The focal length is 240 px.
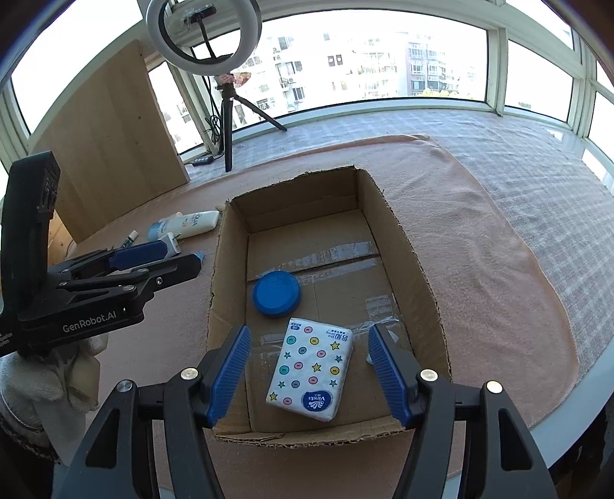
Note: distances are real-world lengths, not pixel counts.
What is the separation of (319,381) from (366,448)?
0.08m

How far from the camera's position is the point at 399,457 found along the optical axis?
139mm

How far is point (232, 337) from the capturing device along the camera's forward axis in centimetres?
9.8

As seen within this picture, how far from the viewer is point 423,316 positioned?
16.6 cm

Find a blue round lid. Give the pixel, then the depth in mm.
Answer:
[276,294], 237 mm

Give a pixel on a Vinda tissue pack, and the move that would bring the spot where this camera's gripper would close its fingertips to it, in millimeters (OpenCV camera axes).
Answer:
(311,374), offset (1, 45, 36)

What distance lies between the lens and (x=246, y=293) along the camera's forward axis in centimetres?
26.1

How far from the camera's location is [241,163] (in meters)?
0.47

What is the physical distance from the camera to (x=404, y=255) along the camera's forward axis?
191 millimetres

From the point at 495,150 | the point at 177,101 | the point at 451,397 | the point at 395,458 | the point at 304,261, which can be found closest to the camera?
the point at 451,397

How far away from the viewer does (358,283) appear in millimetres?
240

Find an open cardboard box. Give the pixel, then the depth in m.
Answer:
(418, 269), 0.168 m

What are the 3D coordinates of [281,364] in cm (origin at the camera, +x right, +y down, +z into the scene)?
(-2.1, 7.8, 17.5)

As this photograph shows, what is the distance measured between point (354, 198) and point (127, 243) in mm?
453

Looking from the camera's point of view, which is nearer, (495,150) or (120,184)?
(495,150)

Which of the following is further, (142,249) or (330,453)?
(142,249)

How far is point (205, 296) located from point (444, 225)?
317 mm

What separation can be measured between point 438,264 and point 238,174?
39.0cm

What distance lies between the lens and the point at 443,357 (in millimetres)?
131

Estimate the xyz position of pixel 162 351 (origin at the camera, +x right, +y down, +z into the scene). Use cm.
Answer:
(-18.2, 10.7, 24.3)
